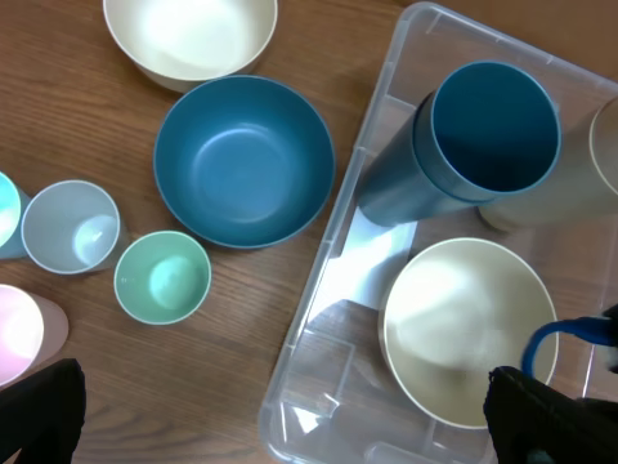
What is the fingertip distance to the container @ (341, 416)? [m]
Around 0.362 m
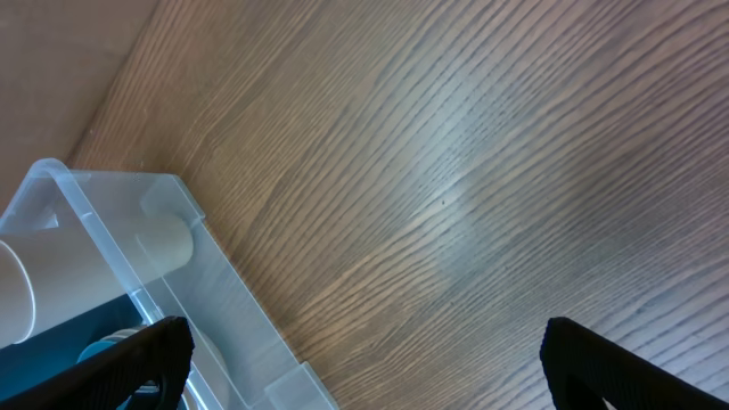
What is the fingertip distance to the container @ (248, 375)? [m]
Around 0.413 m
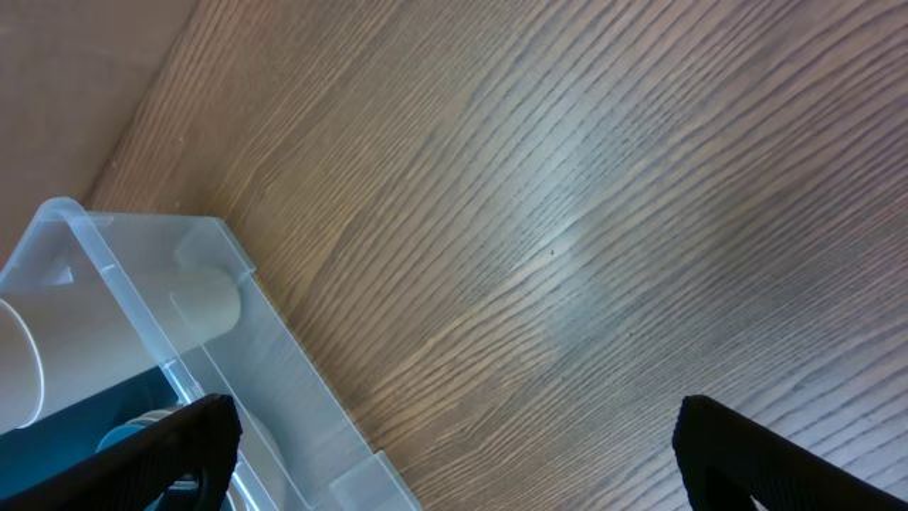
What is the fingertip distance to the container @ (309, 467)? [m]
Around 0.414 m
